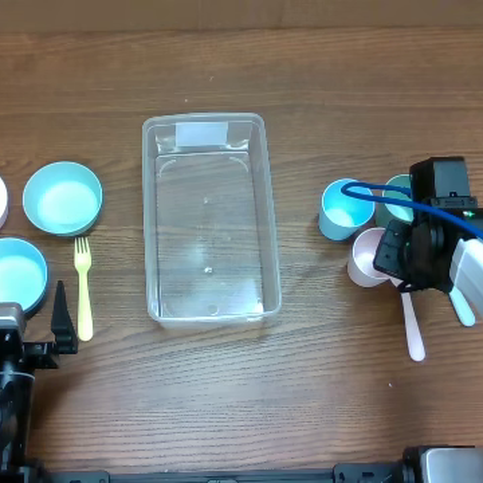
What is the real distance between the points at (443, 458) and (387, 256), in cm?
25.2
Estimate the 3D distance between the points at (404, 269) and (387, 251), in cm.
3.1
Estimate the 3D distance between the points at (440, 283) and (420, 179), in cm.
15.5
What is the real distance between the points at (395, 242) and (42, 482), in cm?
51.6
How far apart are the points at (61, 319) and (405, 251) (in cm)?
42.1
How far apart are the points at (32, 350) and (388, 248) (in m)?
0.455
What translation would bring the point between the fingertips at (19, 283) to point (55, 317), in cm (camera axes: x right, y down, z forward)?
5.6, 3.5, -4.9
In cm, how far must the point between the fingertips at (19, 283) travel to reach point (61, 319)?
9.0
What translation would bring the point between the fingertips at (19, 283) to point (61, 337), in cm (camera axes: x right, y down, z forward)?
6.1, 5.9, -4.3
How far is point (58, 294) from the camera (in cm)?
73.2
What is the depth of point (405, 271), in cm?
77.9
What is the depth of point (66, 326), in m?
0.696
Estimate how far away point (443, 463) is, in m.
0.641
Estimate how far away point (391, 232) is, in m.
0.790
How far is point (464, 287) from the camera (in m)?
0.585
